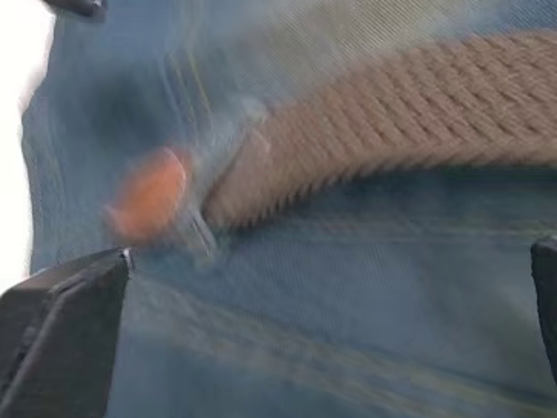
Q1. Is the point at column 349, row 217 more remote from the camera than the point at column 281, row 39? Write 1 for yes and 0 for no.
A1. 0

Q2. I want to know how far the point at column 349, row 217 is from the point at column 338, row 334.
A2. approx. 26 mm

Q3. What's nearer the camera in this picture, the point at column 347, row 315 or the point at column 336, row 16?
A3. the point at column 347, row 315

